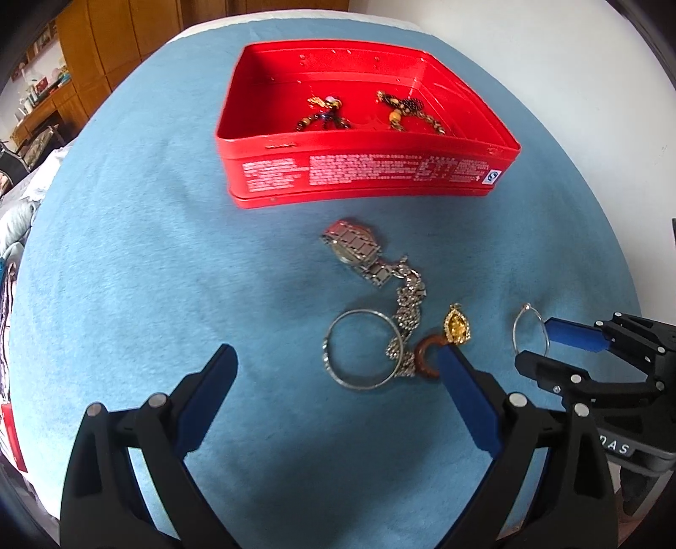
Could you estimate how far pixel (226, 199) is from the camera in centimeters? Roughly is fine.
Around 19 centimeters

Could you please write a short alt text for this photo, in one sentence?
Robot grippers reach over a blue-covered table with assorted jewellery and an open red container.

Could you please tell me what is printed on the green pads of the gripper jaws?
The pads are blue, with no visible print.

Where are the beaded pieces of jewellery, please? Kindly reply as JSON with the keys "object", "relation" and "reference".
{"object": "beaded jewellery", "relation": "in", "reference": "red tin"}

